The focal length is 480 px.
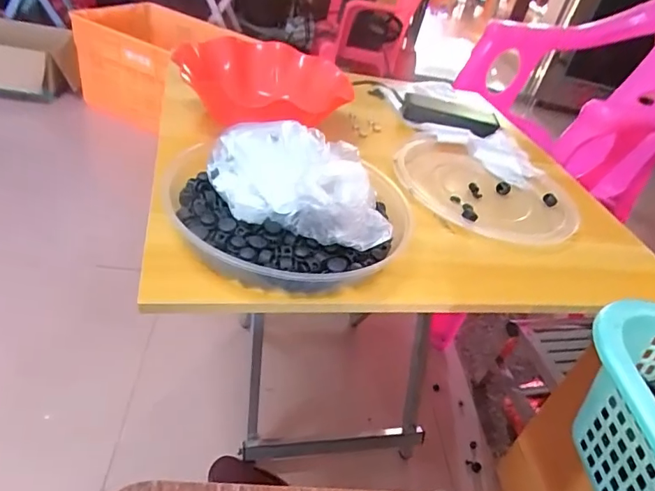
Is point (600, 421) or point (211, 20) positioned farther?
point (211, 20)

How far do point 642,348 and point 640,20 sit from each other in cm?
115.2

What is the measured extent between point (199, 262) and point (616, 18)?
4.101 feet

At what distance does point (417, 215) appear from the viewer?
54.0 centimetres

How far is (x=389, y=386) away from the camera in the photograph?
39.93 inches

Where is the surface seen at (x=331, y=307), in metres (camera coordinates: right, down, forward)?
(0.003, 0.053, 0.414)

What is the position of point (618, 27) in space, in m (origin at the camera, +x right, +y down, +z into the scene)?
(0.701, -0.525, 1.169)

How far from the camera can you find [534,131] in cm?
131.4

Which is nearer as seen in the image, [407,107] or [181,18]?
[407,107]

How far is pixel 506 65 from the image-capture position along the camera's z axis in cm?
125.4

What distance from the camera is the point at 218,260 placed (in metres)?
0.390

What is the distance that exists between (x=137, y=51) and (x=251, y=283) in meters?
1.366

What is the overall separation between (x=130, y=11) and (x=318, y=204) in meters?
1.502

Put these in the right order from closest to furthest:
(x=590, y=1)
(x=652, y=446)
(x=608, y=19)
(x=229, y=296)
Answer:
(x=652, y=446) → (x=229, y=296) → (x=608, y=19) → (x=590, y=1)

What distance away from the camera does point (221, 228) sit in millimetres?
437

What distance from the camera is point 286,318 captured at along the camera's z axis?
1.132 meters

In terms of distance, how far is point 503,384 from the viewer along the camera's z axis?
42.33 inches

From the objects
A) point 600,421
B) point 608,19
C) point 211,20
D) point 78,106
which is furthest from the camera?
point 211,20

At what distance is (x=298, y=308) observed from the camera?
1.332 ft

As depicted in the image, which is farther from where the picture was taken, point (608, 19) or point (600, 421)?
point (608, 19)

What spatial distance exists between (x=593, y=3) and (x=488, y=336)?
6.608 feet

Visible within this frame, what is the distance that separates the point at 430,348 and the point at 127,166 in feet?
3.642

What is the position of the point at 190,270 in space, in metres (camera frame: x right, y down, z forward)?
(-0.116, 0.021, 0.408)
